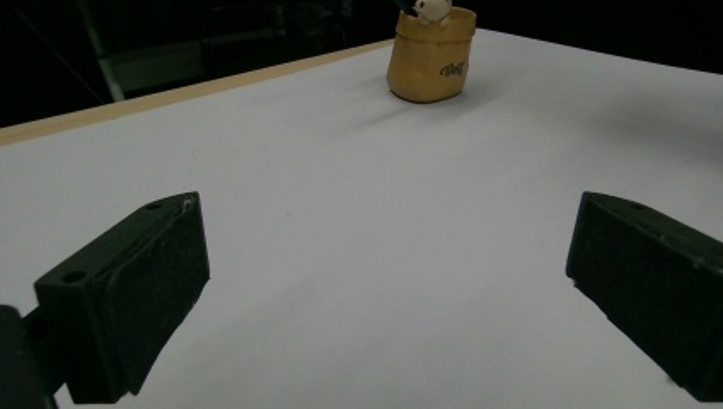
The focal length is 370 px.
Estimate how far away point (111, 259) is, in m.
0.065
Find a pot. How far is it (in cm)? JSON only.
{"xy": [428, 60], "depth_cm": 35.0}
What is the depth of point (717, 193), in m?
0.258
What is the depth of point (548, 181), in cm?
26.8
